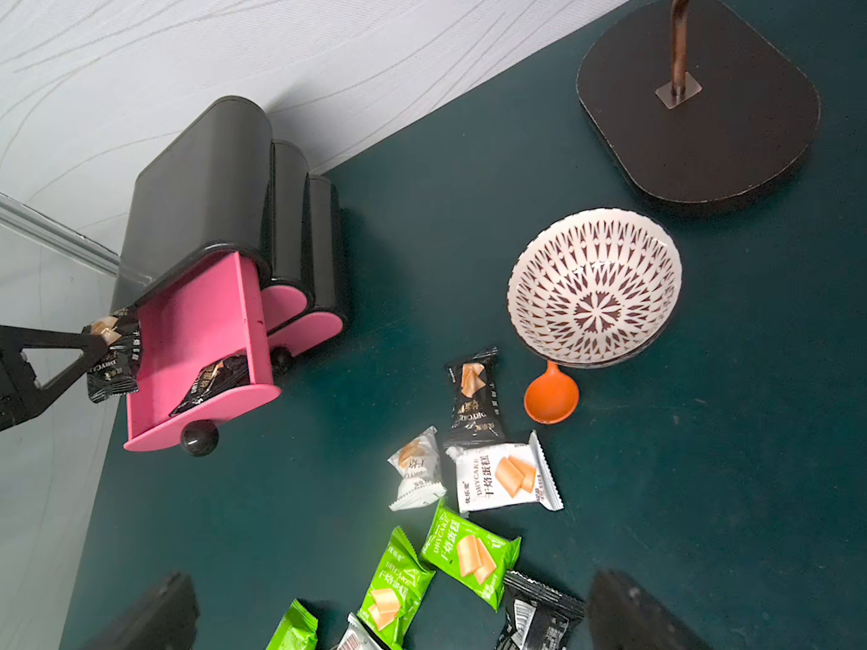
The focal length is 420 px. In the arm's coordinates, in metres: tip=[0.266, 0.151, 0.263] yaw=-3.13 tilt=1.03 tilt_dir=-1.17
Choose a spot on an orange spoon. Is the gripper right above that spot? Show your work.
Orange spoon: pixel (551, 397)
Going straight down, the gripper lands at: (579, 591)
Gap right in the picture ≈ 0.005 m (measured in the arm's xy plane; from this camera angle, the point appears left of the landing spot)
Gap up in the picture ≈ 0.132 m
Picture right, in the arm's axes = (cos(yaw), sin(yaw)) = (cos(-3.13), sin(-3.13)) = (-1.000, -0.012)
Picture up, in the arm's axes = (-sin(yaw), cos(yaw)) = (0.012, -1.000)
Move = gap right · picture right + gap up · picture up = 0.005 · (-1.000, -0.012) + 0.132 · (0.012, -1.000) = (-0.003, -0.132) m
Goal = tip + move = (0.266, 0.151) + (-0.003, -0.132) = (0.263, 0.019) m
Distance to move = √((-0.003)² + (-0.132)²) = 0.132 m
Lined up (within 0.02 m)? 0.132 ≥ 0.02, so no
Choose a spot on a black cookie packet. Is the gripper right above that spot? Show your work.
Black cookie packet: pixel (476, 428)
Going straight down, the gripper lands at: (579, 591)
Gap right in the picture ≈ -0.060 m
Gap up in the picture ≈ 0.119 m
Picture right, in the arm's axes = (cos(yaw), sin(yaw)) = (cos(-3.13), sin(-3.13)) = (-1.000, -0.012)
Picture up, in the arm's axes = (-sin(yaw), cos(yaw)) = (0.012, -1.000)
Move = gap right · picture right + gap up · picture up = -0.060 · (-1.000, -0.012) + 0.119 · (0.012, -1.000) = (0.061, -0.118) m
Goal = tip + move = (0.266, 0.151) + (0.061, -0.118) = (0.327, 0.033) m
Distance to move = √(0.061² + (-0.118)²) = 0.133 m
Lined up (within 0.02 m)? 0.133 ≥ 0.02, so no
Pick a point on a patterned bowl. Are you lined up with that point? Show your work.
Patterned bowl: pixel (596, 275)
Going straight down, the gripper lands at: (579, 591)
Gap right in the picture ≈ 0.056 m
Gap up in the picture ≈ 0.214 m
Picture right, in the arm's axes = (cos(yaw), sin(yaw)) = (cos(-3.13), sin(-3.13)) = (-1.000, -0.012)
Picture up, in the arm's axes = (-sin(yaw), cos(yaw)) = (0.012, -1.000)
Move = gap right · picture right + gap up · picture up = 0.056 · (-1.000, -0.012) + 0.214 · (0.012, -1.000) = (-0.053, -0.215) m
Goal = tip + move = (0.266, 0.151) + (-0.053, -0.215) = (0.213, -0.064) m
Distance to move = √((-0.053)² + (-0.215)²) = 0.221 m
Lined up (within 0.02 m)? 0.221 ≥ 0.02, so no
